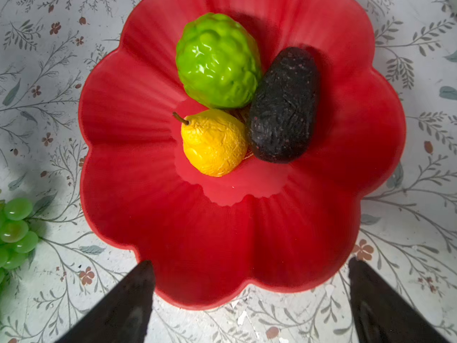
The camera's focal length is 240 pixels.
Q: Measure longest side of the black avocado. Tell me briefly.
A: 0.086 m, roughly.
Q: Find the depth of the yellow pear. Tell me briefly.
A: Roughly 0.178 m.
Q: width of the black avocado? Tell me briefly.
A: I'd say 0.046 m.
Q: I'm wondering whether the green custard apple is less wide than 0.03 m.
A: no
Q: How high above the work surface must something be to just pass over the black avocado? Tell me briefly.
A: Its top is 0.057 m up.
